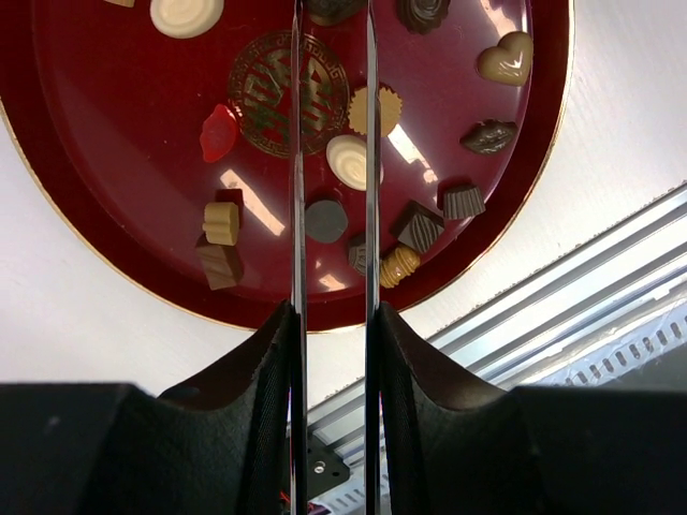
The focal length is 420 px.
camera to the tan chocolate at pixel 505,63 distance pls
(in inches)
9
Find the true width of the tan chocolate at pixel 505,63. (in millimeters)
26
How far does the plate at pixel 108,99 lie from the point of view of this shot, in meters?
0.24
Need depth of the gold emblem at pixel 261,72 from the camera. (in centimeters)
24
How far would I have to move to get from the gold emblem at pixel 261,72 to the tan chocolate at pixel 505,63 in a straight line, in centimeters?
13
